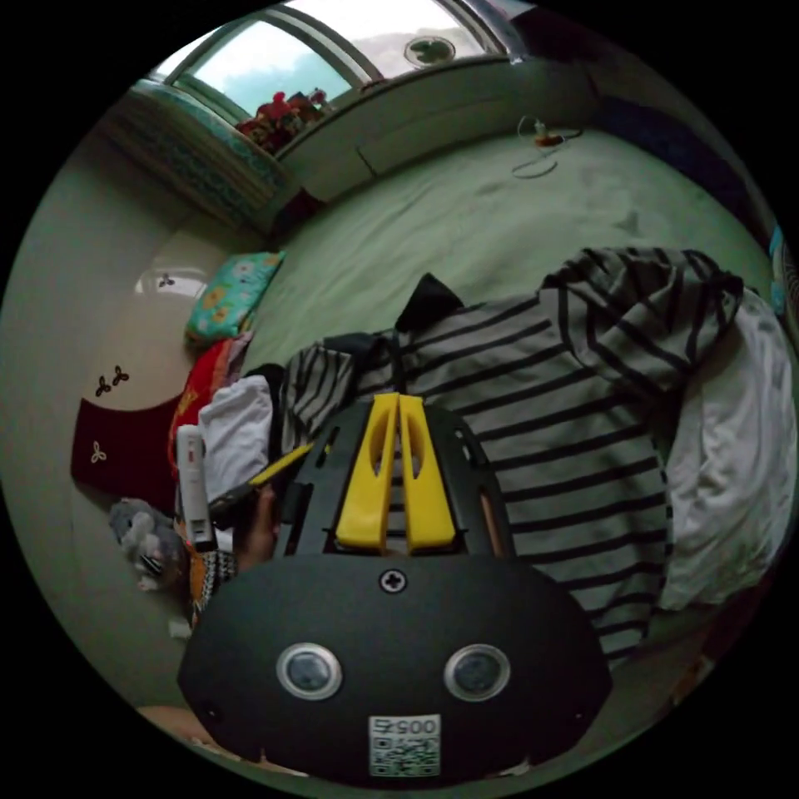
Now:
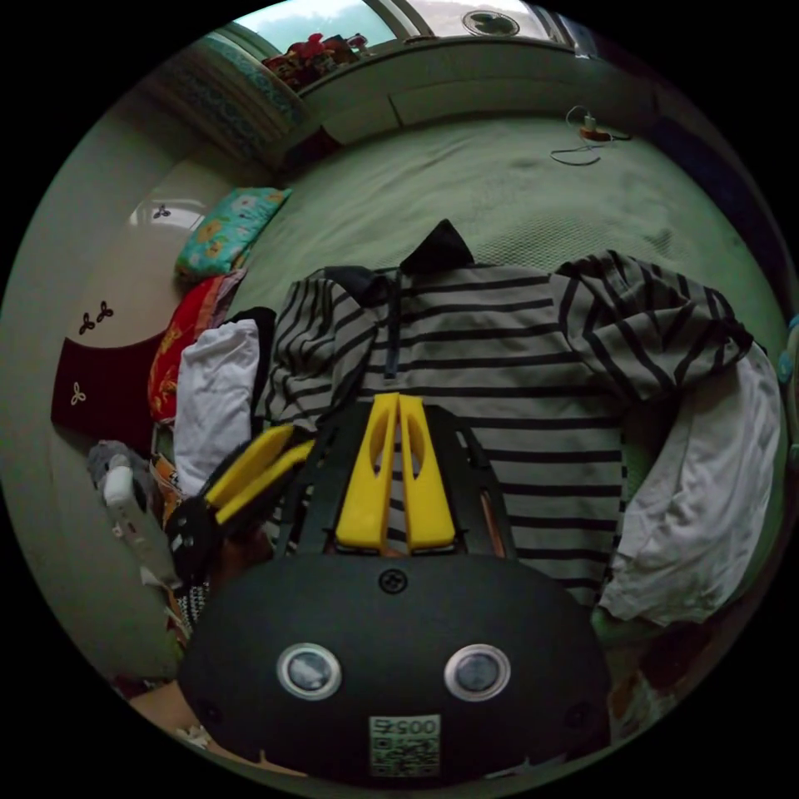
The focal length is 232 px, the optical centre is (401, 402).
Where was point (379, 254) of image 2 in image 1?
[374, 300]
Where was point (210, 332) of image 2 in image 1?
[223, 390]
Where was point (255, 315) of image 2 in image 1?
[264, 371]
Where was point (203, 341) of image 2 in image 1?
[217, 399]
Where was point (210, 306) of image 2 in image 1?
[222, 368]
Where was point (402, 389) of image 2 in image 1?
hidden
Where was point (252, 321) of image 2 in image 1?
[262, 378]
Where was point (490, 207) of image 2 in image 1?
[466, 237]
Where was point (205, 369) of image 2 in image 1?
[222, 427]
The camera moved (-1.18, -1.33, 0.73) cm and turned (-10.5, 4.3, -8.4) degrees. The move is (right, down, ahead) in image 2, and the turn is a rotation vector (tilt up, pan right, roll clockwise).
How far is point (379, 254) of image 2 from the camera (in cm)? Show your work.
In image 1: (374, 300)
Lens distortion: too large to triangulate
Depth by eye ≈ 39.5 cm
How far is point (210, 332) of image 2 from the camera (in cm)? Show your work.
In image 1: (223, 390)
Lens distortion: too large to triangulate
Depth by eye ≈ 39.7 cm
